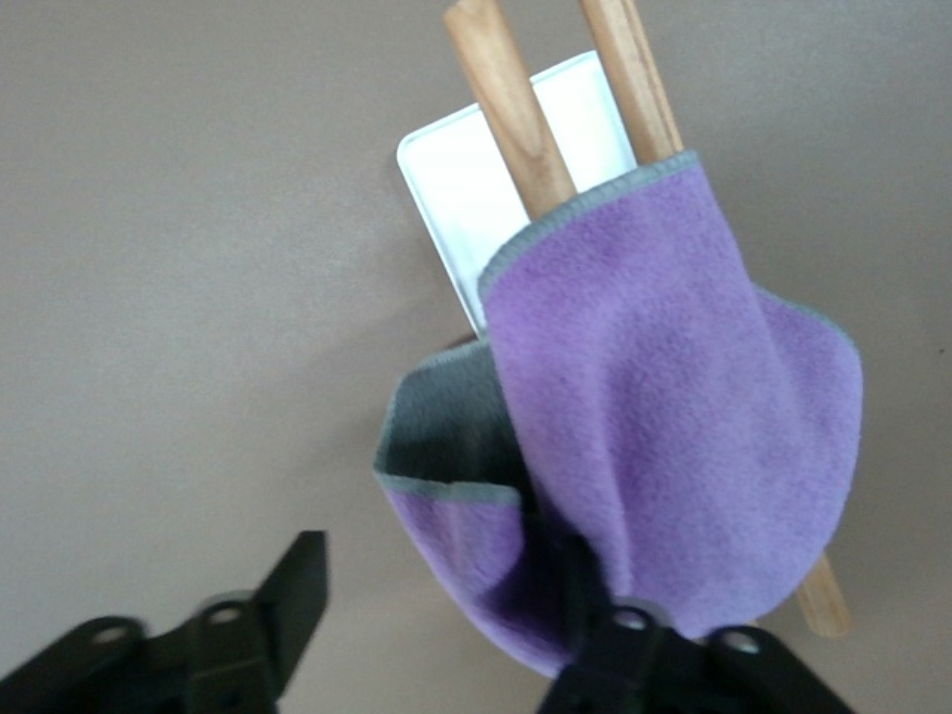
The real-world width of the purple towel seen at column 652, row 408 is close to 12.9 cm.
